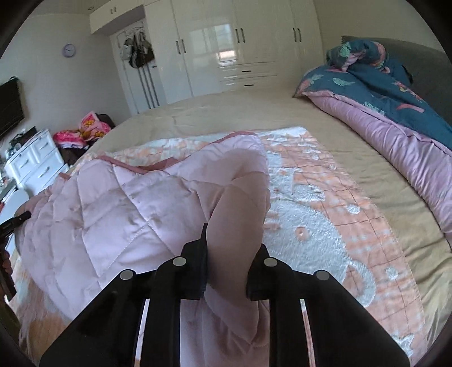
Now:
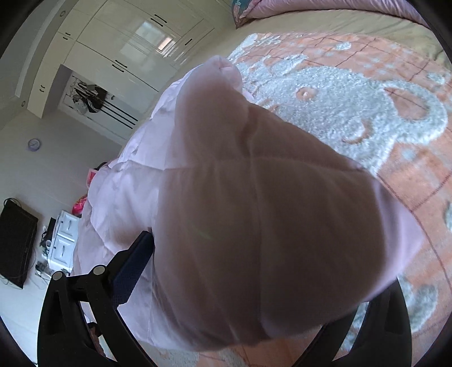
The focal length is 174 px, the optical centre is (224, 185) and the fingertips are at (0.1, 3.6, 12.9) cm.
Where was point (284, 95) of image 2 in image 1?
[288, 223]
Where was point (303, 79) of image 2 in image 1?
[308, 220]
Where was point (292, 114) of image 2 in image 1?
[284, 244]
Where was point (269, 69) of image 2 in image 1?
[293, 185]
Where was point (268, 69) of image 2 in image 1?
[292, 185]
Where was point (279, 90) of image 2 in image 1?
[288, 215]
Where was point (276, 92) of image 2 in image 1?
[286, 215]
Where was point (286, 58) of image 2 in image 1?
[310, 186]
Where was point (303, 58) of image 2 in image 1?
[321, 199]
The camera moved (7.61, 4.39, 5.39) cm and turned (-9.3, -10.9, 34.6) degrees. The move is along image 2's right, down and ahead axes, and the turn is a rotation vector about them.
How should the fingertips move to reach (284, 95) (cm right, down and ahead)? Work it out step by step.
In image 1: (288, 223)
Lens distortion: significant, but it mostly cancels in the depth
Without the rotation = (288, 223) rotated by (9.3, 10.9, -34.6) degrees = (330, 141)
Disparity in x = 330 - 284 = 46 px
Pixels from centre = 330 - 224 = 106 px
Depth = (focal length · move right - pixels from centre · move ahead) / disparity = (174 · 7.61 - 106 · 5.39) / 46 = (1324.14 - 571.34) / 46 = 752.8 / 46 = 16.4 cm
Right of the camera ≈ 6.5 cm
Down from the camera ≈ -9.9 cm
From the fingertips = (right, down, depth) - fingertips = (6.5, -9.9, 16.4) - (0.1, 3.6, 12.9) = (6.4, -13.5, 3.5) cm
Would closing now pinch that exact spot? no
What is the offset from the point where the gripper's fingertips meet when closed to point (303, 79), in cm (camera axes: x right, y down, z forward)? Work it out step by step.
In image 1: (308, 220)
Lens distortion: too large to triangulate
Depth by eye ≈ 15.5 cm
Right of the camera ≈ 8.9 cm
Down from the camera ≈ -12.0 cm
From the fingertips = (right, down, depth) - fingertips = (8.9, -12.0, 15.5) - (0.1, 3.6, 12.9) = (8.8, -15.6, 2.6) cm
Would closing now pinch that exact spot? no
